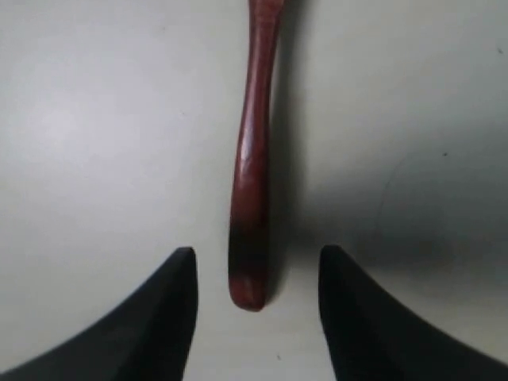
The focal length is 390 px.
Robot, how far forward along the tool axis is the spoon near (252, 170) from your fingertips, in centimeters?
I'd say 1.3 centimeters.
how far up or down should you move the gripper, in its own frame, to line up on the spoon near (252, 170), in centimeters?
Move 3.0 centimeters up.
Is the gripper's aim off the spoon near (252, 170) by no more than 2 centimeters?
no
